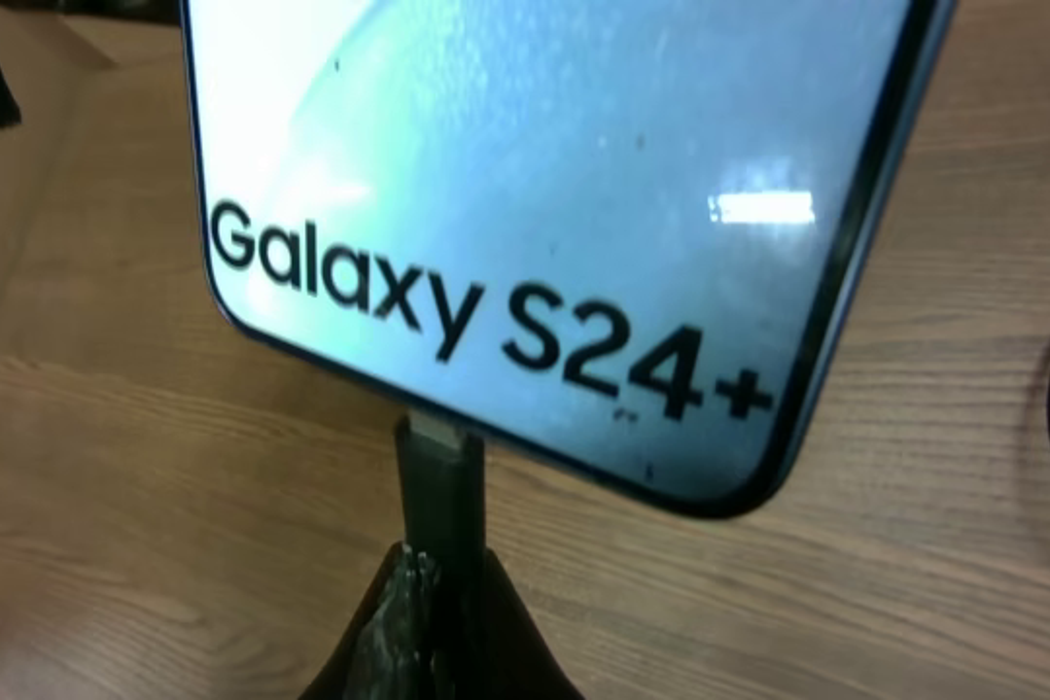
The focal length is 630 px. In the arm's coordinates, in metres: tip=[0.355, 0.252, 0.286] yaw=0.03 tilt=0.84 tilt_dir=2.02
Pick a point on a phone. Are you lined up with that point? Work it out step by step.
Phone: pixel (541, 193)
Where the gripper would land if it went straight down: (684, 562)
Error right in the image ≈ 0.028 m (as if seen from straight overhead; perspective puts the point's pixel left of the landing spot)
Error up in the image ≈ 0.035 m
Image right, in the arm's axes = (cos(yaw), sin(yaw)) = (cos(0.03), sin(0.03)) = (1.000, 0.030)
Image up, in the arm's axes = (-sin(yaw), cos(yaw)) = (-0.030, 1.000)
Move = error right · image right + error up · image up = 0.028 · (1.000, 0.030) + 0.035 · (-0.030, 1.000) = (0.027, 0.036) m
Goal = tip + move = (0.355, 0.252) + (0.027, 0.036) = (0.382, 0.288) m
Length of the move = √(0.027² + 0.036²) = 0.045 m
Lined up (within 0.02 m)? 0.045 ≥ 0.02, so no
